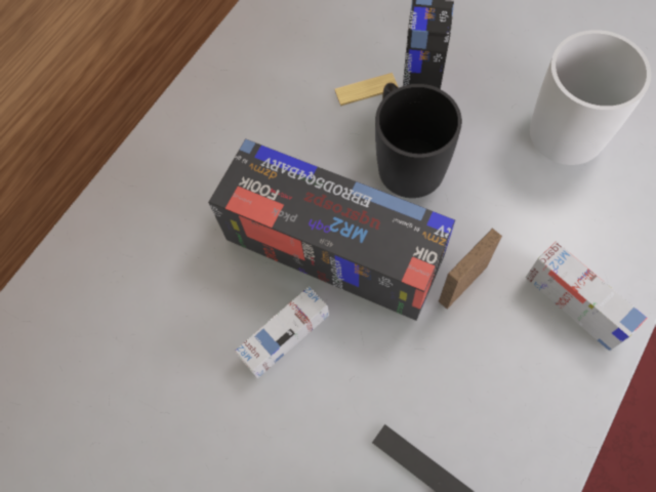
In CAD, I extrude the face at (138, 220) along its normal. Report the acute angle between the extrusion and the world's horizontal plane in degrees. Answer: 90
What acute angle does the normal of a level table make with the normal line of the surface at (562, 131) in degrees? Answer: 87
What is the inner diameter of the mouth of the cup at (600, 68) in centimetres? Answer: 8.6
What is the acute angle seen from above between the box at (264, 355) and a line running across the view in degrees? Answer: 42
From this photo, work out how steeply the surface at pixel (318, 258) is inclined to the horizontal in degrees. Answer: 90
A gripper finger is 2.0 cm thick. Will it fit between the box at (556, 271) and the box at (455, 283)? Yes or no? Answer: yes
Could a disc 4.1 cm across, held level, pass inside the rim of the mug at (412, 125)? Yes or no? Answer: yes
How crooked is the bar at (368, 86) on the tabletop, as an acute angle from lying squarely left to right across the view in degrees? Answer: 17
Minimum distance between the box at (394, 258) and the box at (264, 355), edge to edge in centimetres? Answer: 2.0
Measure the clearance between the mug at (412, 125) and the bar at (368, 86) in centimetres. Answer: 4.7
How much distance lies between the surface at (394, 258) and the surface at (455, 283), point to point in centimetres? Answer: 6.1
